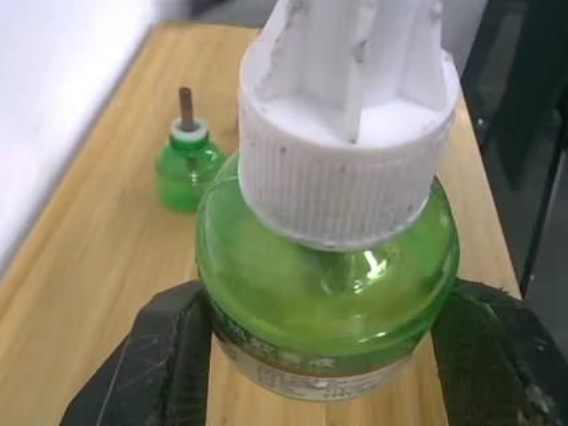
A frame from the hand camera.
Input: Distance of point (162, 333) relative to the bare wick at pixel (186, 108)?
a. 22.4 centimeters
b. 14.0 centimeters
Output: a
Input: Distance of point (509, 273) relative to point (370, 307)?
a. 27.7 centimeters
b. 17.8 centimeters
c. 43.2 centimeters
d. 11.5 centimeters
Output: a
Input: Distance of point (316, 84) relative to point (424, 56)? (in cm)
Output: 1.2 centimeters
